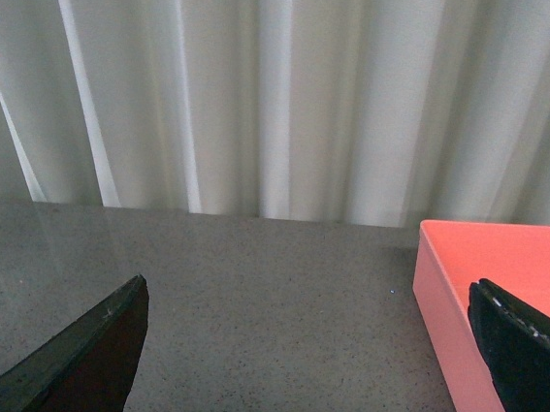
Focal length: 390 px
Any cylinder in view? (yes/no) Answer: No
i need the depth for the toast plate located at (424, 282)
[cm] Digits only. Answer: Not in view
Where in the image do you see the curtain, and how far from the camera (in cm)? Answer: (279, 91), 57.1 cm
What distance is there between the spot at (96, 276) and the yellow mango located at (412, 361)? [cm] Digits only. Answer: Not in view
